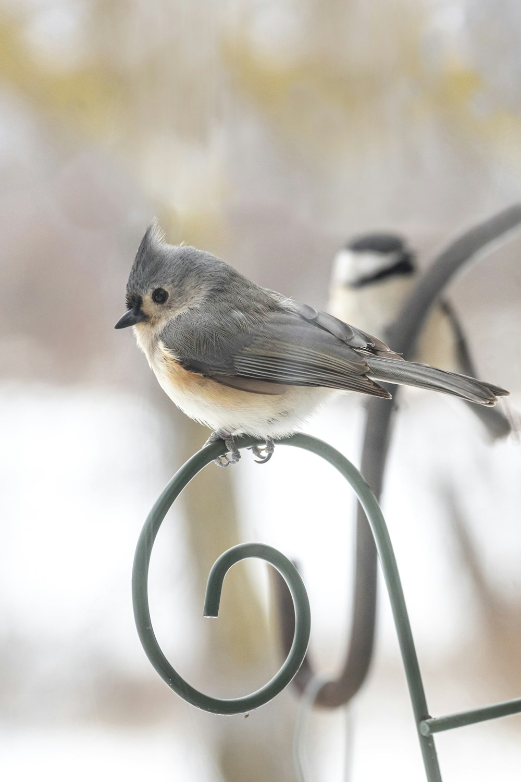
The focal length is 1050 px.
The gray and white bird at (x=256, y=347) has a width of 7.0 centimeters.
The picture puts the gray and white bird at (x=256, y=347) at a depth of 40.3 centimeters.
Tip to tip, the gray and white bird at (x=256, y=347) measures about 14.7 centimeters.
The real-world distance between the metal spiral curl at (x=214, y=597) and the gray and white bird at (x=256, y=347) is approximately 9.9 centimeters.
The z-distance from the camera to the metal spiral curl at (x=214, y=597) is 35.7 centimeters.
